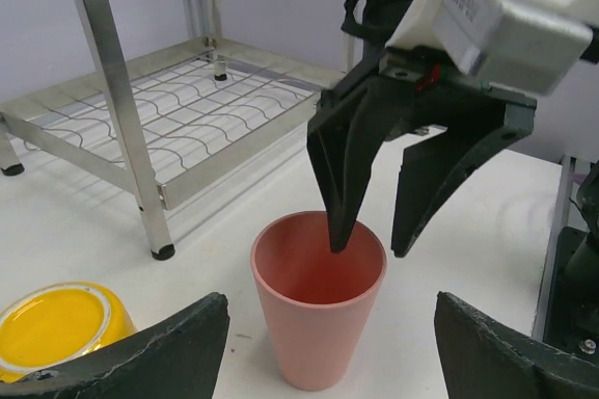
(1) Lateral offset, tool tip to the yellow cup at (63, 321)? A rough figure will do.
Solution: left 0.18 meters
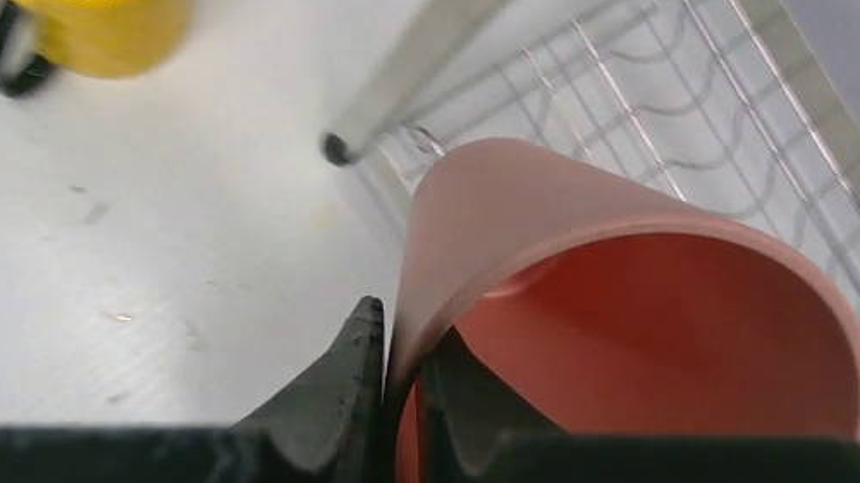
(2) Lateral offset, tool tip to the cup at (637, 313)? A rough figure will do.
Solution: right 0.06 meters
